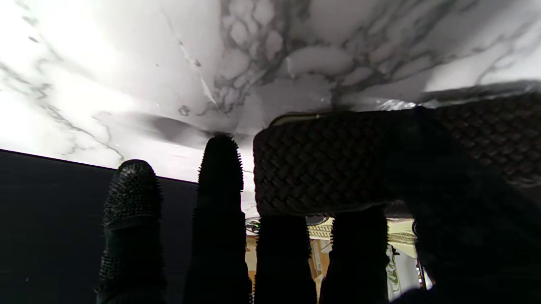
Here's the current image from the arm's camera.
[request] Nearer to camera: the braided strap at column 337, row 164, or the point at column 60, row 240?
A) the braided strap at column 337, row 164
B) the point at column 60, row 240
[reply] A
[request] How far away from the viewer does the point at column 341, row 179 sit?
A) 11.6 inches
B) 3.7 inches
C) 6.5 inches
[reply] B
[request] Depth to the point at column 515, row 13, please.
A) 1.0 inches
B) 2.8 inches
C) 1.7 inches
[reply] B
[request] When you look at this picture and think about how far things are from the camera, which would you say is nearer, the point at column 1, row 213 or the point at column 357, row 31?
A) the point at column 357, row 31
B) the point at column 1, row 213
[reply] A
